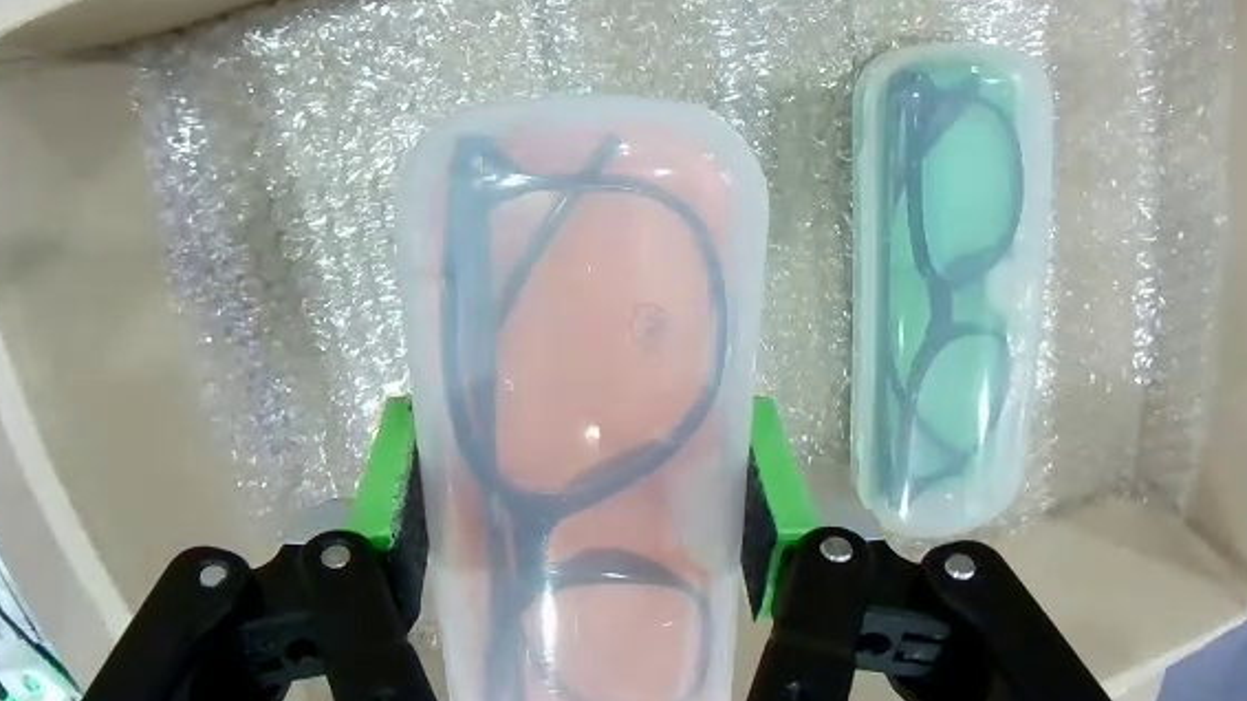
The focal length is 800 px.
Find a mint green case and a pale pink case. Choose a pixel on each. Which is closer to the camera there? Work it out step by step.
Mint green case: pixel (950, 285), depth ≈ 22.8 cm
Pale pink case: pixel (582, 338), depth ≈ 12.7 cm
Comparison: 12.7 < 22.8
Answer: pale pink case
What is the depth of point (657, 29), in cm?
23.2
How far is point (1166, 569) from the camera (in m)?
0.24
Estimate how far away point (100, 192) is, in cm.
18.9
